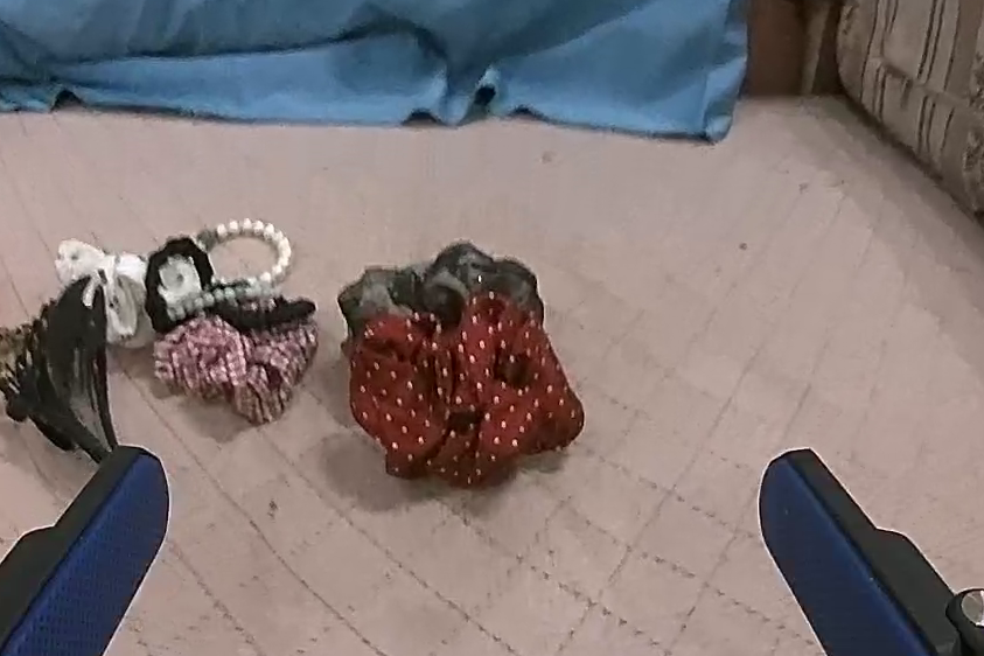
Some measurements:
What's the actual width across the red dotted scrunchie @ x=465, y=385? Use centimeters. 8.5
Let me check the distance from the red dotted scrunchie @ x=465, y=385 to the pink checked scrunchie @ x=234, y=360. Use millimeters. 104
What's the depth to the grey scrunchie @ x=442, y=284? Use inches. 12.9
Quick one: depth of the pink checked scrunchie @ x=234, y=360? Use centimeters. 30.1
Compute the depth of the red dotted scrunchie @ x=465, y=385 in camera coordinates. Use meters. 0.277
